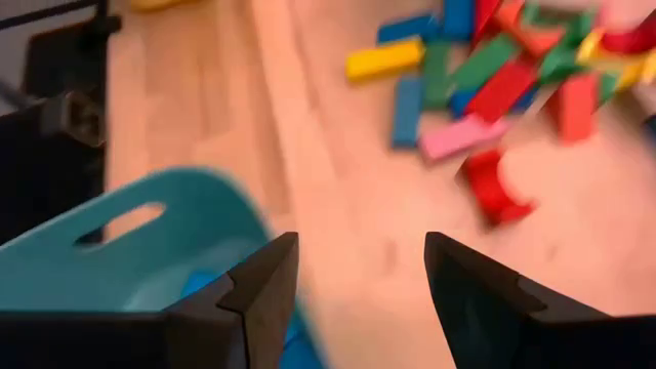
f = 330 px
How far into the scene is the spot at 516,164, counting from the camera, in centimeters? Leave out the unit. 30
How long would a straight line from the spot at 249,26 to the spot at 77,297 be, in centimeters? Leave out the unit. 32
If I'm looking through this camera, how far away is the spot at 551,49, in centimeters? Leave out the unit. 30
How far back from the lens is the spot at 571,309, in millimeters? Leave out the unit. 58
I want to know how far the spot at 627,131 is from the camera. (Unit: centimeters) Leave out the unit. 29
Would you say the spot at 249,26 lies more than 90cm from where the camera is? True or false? false
